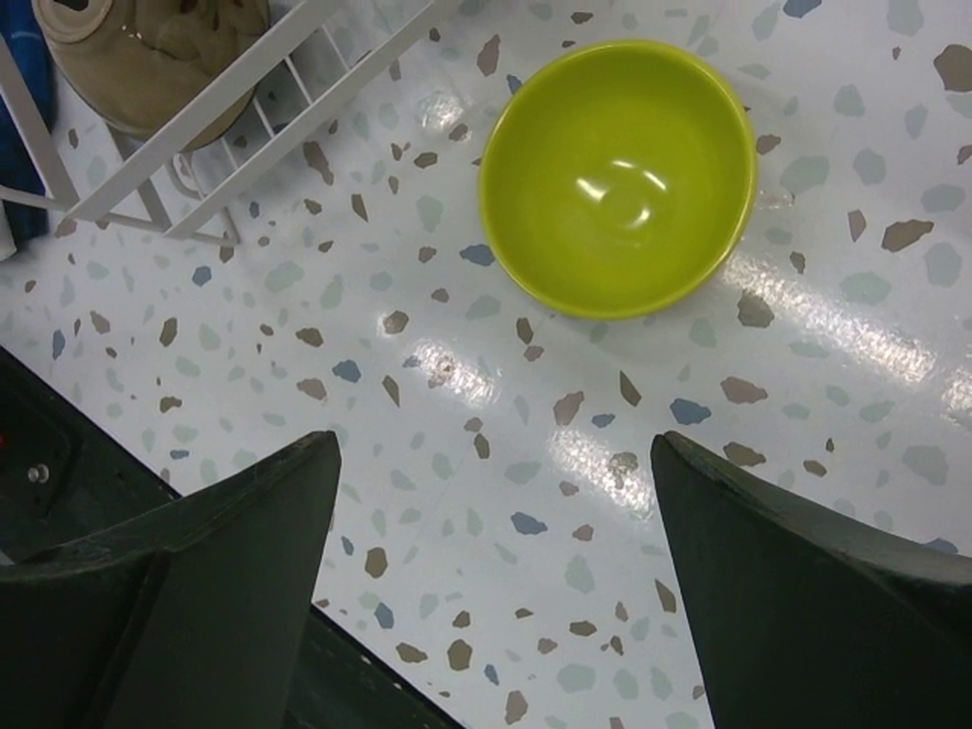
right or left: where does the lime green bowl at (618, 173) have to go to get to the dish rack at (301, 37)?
Left
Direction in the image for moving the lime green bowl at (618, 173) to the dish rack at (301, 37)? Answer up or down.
Up
